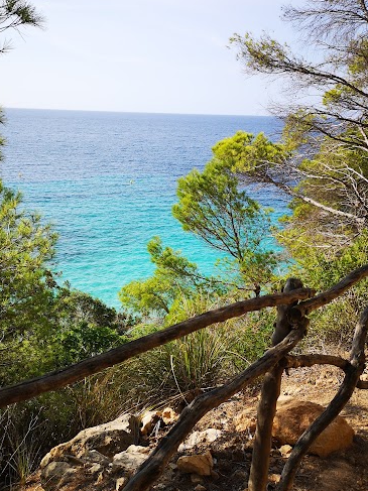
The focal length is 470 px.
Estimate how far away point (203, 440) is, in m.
2.86
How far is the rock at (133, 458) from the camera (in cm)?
267.4
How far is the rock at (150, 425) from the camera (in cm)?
335.5
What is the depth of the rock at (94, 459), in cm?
280.1
